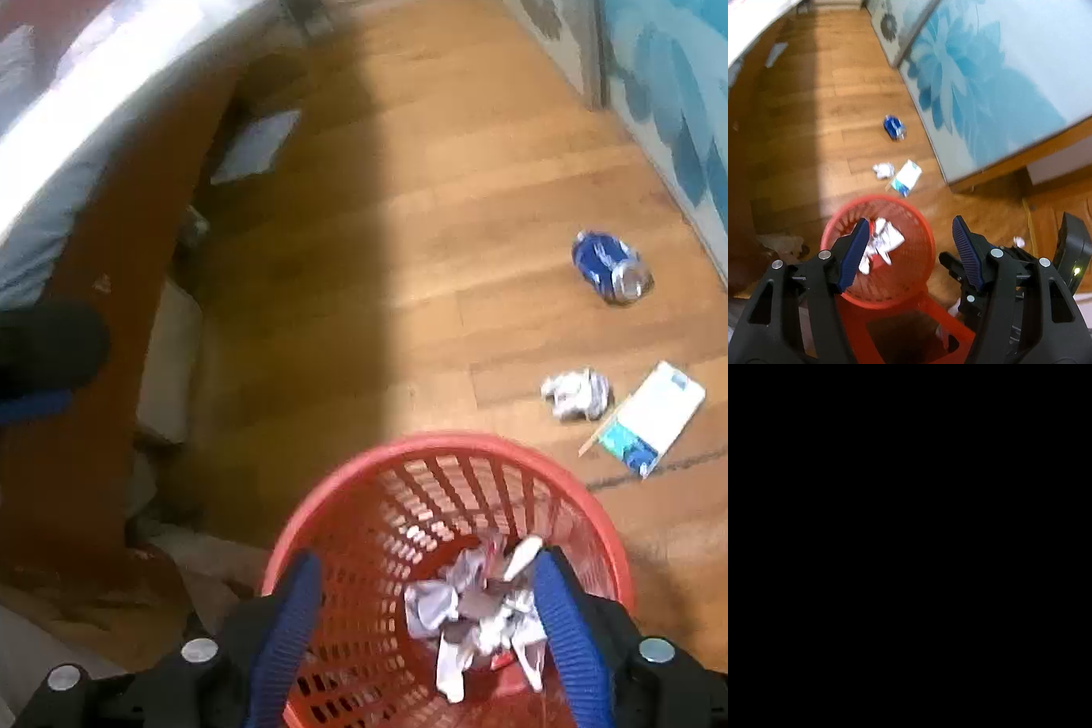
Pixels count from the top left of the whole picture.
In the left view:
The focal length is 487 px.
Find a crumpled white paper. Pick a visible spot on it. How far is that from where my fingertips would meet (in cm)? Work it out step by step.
Where the fingertips would meet: at (428, 570), depth ≈ 12.9 cm
Crumpled white paper: at (574, 394), depth ≈ 57.5 cm
Forward = object depth − fingertip depth = 57.5 − 12.9 = 44.6 cm
Right of the fingertips ≈ 18.3 cm
Down from the fingertips ≈ -8.8 cm
Distance = √(forward² + right² + down²) = √(44.6² + 18.3² + (-8.8)²) = 49.0 cm
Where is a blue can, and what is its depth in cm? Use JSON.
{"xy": [613, 268], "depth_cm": 59.2}
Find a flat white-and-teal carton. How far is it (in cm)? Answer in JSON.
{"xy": [653, 418], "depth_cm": 55.8}
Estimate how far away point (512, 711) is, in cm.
43.9
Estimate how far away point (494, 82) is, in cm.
88.8
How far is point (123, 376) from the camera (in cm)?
39.0
